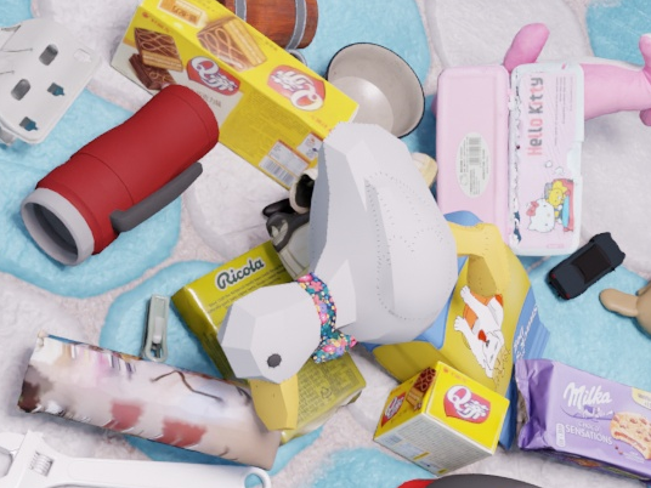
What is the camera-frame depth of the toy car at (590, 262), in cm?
125.3
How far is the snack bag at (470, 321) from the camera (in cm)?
113.7
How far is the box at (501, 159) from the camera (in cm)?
116.3
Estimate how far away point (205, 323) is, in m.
1.050
